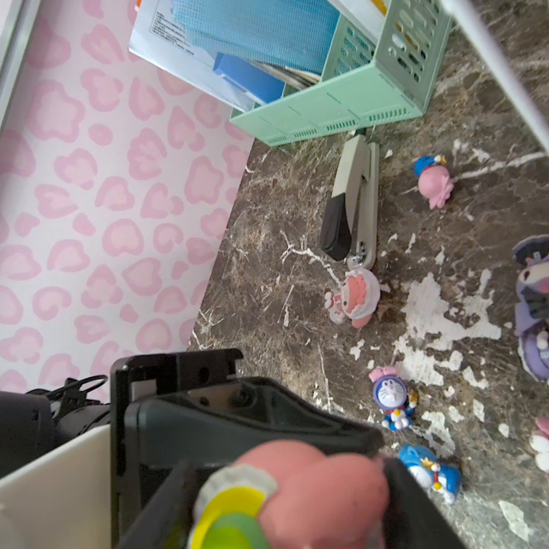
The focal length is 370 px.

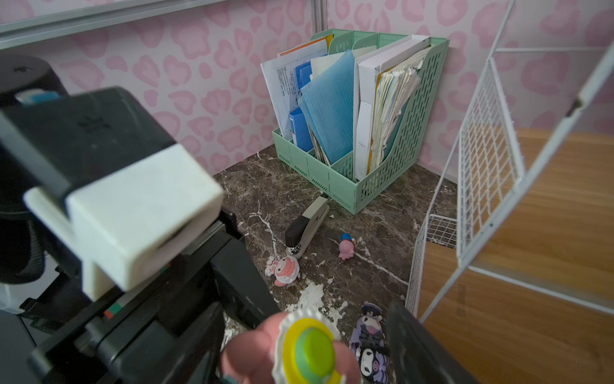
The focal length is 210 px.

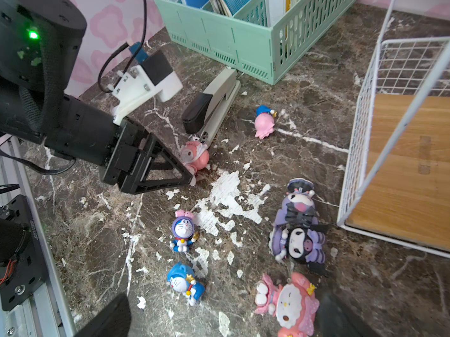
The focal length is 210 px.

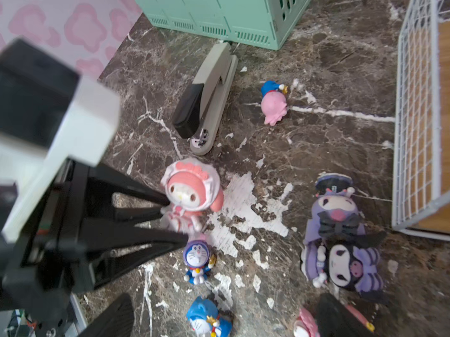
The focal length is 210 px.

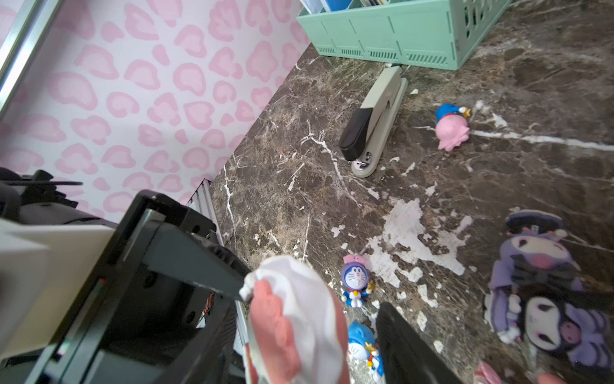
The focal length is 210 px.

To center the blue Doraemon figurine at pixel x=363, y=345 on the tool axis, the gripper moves 0.055 m right and 0.126 m down.
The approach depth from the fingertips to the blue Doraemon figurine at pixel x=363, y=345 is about 0.061 m.
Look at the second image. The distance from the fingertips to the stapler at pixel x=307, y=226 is 0.352 m.
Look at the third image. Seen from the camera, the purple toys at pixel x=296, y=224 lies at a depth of 0.244 m.
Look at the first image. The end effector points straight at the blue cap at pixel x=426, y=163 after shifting 0.133 m right and 0.017 m up.
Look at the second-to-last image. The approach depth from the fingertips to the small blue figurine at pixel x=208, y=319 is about 0.066 m.
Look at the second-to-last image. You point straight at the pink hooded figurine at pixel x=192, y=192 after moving 0.026 m left and 0.007 m up.
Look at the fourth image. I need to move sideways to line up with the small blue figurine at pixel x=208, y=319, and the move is 0.016 m left.
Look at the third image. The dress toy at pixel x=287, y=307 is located 0.132 m from the end effector's fingertips.
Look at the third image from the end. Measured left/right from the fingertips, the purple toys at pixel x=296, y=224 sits 0.082 m right.
